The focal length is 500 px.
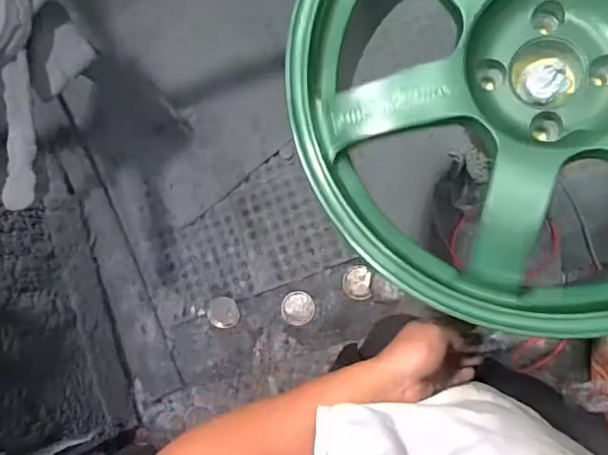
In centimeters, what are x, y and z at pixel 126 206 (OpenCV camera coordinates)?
(-56.2, -6.4, 164.9)

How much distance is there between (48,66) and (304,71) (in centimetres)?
70.6

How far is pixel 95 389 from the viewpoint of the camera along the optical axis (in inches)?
56.56

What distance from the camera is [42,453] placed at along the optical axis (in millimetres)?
1034

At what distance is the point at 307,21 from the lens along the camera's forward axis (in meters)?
0.47

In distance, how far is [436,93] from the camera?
1.448 ft

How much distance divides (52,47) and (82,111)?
81.3 centimetres

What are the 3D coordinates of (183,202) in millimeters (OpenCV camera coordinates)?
(-374, -77, 1610)

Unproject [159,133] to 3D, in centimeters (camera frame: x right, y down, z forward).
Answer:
(-44.4, -29.0, 161.1)

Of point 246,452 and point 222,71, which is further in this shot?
point 222,71

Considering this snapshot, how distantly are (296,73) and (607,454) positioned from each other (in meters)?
1.51

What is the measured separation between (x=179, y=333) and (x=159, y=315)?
8.4 cm

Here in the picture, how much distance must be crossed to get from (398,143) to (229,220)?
567 mm

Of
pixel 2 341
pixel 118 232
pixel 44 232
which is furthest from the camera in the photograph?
pixel 118 232

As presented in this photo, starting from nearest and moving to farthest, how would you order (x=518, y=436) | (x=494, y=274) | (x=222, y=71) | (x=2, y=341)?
(x=518, y=436) → (x=494, y=274) → (x=2, y=341) → (x=222, y=71)

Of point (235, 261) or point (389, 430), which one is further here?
point (235, 261)

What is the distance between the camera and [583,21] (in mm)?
438

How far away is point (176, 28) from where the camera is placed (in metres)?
1.73

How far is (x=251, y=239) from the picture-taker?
157.9cm

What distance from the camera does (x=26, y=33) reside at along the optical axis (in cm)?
91.4

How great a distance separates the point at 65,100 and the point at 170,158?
412 millimetres

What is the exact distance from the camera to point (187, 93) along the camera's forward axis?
6.046ft

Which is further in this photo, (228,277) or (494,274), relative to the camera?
(228,277)
